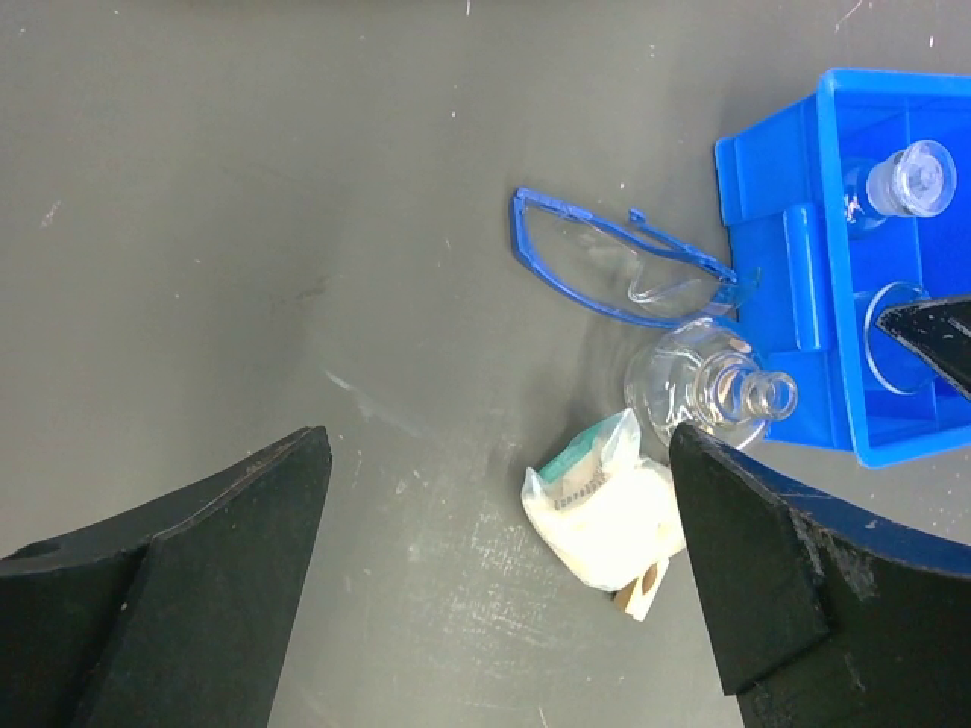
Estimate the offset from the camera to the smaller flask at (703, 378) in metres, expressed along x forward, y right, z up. 0.289, 0.102, -0.007
